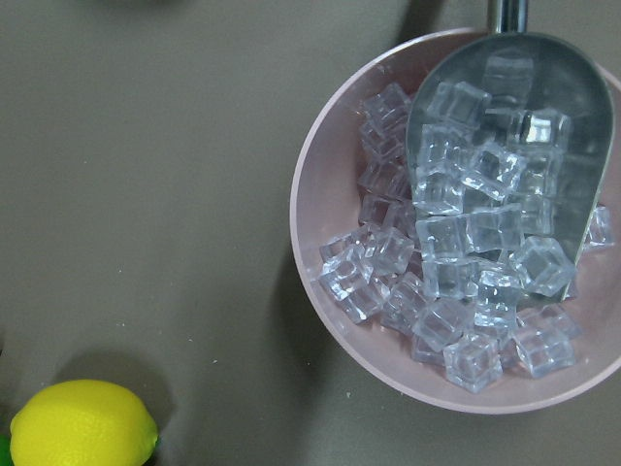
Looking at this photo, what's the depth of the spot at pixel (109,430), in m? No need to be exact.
Approx. 0.27 metres
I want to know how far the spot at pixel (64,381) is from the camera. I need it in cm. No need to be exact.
Approx. 33 centimetres
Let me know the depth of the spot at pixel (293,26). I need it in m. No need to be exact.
Approx. 0.35 metres
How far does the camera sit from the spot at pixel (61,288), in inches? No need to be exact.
Approx. 13 inches
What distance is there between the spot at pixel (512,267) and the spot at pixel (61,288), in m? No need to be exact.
Approx. 0.31 metres
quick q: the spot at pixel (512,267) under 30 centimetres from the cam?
Yes
